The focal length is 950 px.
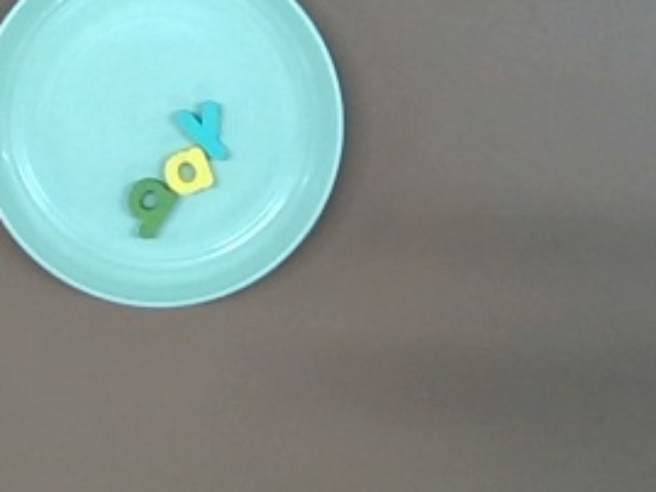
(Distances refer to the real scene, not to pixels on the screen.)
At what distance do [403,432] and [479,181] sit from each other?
0.160m

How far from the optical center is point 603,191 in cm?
56.5

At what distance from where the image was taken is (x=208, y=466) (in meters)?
0.581

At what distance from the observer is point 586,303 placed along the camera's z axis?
1.906 ft

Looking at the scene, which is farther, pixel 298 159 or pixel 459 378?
pixel 459 378

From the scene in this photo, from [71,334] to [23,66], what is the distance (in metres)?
0.162

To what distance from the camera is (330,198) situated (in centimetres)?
54.7

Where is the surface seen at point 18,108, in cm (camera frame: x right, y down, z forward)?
(-17.0, -7.6, 50.0)

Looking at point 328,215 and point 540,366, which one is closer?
point 328,215

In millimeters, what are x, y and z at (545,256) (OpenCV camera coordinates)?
(123, 6, 571)

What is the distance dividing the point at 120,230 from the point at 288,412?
6.00 inches

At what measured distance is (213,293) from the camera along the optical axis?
1.742 feet

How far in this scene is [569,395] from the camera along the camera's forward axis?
595mm

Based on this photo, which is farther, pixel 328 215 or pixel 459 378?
pixel 459 378

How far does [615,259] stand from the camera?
0.576m

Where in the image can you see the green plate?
(37, 120)

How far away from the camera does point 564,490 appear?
24.08 inches

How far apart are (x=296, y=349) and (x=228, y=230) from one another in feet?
0.281
